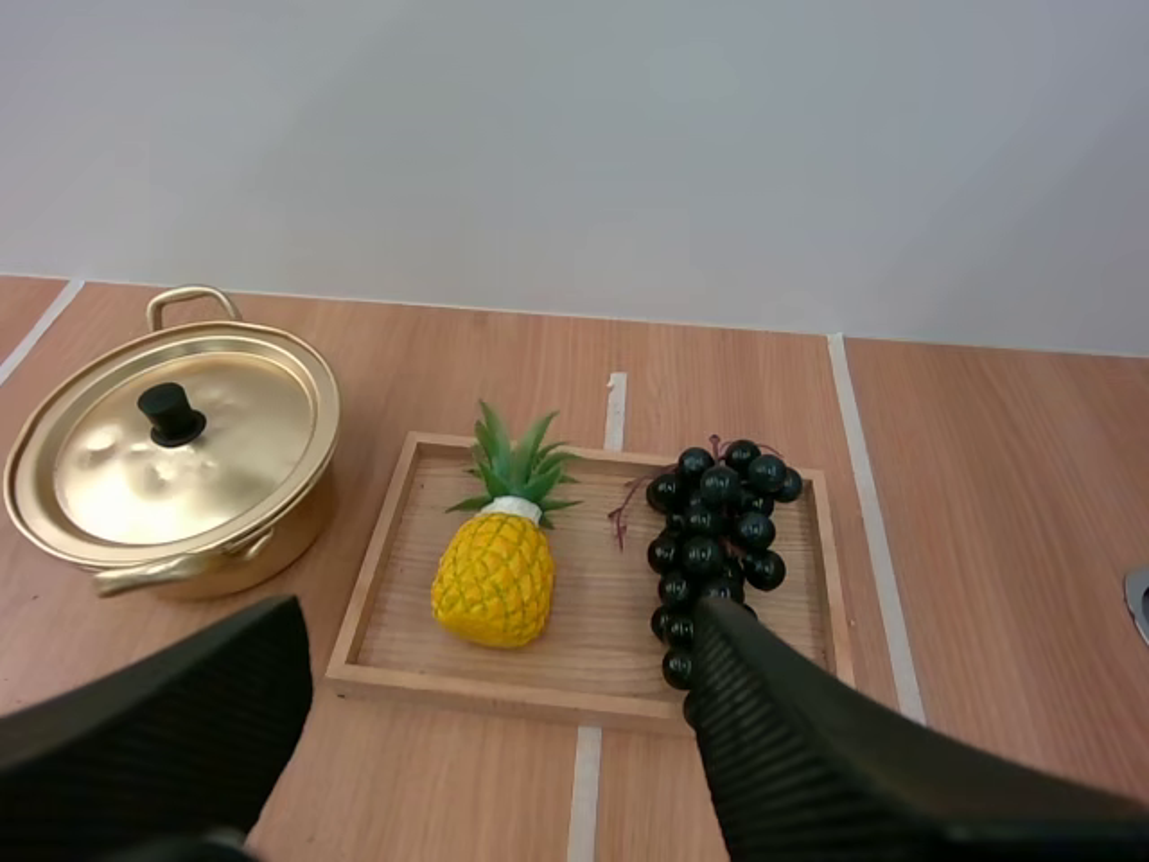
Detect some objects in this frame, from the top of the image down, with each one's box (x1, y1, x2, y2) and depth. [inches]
gold metal pot: [4, 286, 339, 598], 14.3 in
yellow toy pineapple: [433, 402, 576, 648], 13.1 in
wooden tray: [327, 433, 853, 733], 14.5 in
black grape bunch: [646, 436, 803, 690], 14.3 in

